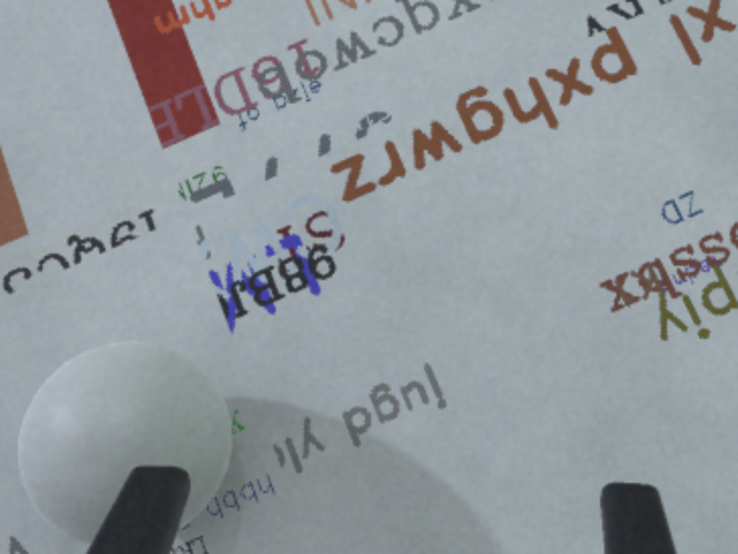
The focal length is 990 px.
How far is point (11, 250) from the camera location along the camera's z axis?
0.241 metres

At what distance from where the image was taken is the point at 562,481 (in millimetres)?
207

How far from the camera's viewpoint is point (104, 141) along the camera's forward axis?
0.792ft

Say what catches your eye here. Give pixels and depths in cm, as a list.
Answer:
- ball (120, 431): 18.7 cm

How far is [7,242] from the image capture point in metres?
0.241

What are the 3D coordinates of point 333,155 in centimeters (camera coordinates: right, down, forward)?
(-0.8, -2.8, 23.0)

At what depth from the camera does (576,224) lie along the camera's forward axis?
0.216 metres

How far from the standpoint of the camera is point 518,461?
0.210 metres

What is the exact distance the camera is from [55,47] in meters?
0.248

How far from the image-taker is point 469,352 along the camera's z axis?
216 millimetres

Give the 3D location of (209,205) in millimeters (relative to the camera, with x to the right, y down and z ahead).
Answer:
(-36, -16, 233)
